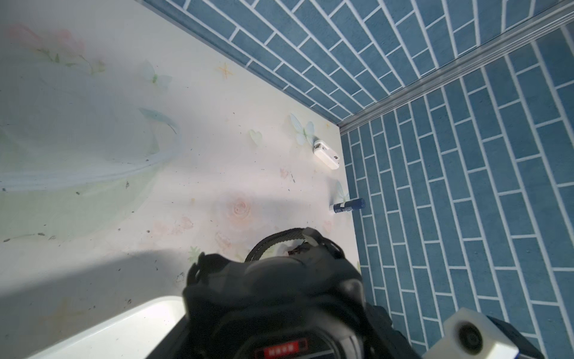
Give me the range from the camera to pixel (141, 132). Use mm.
Around 282 mm
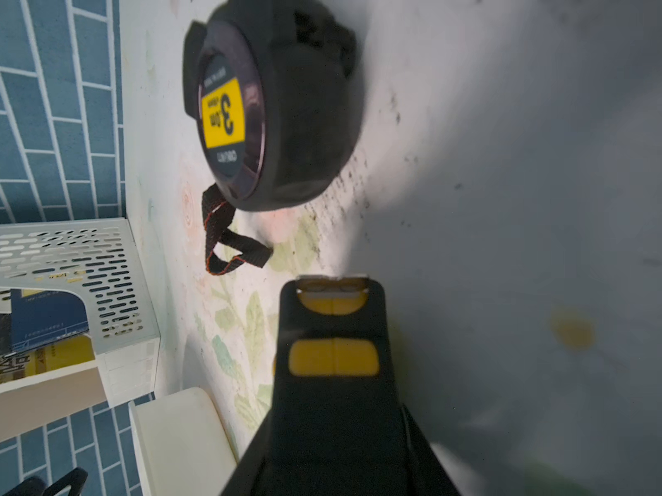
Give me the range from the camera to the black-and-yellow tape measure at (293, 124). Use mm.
Around 75 mm
